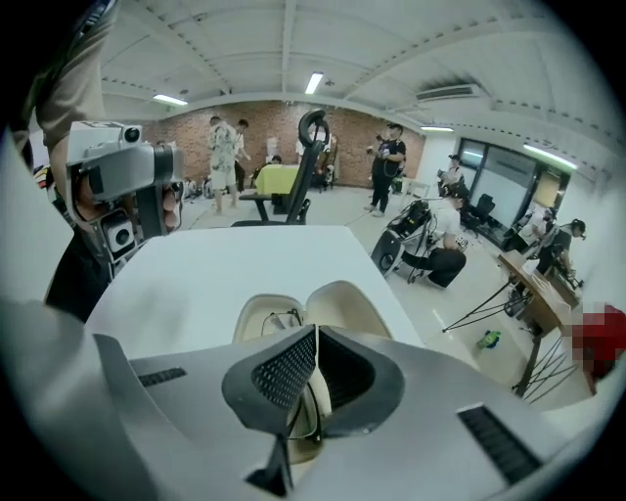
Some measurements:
[request] So how far away from us is the point at (384,217) in this picture?
[reply] 290 cm.
[request] How far into the scene is the point at (417,307), counting from the camera?
[reply] That's 118 cm.
[request] How much distance separates the camera from the point at (356,230)?
[reply] Somewhere near 234 cm.
[request] Tell me the distance from the viewpoint to the point at (226,191).
[reply] The point at (226,191) sits about 326 cm away.
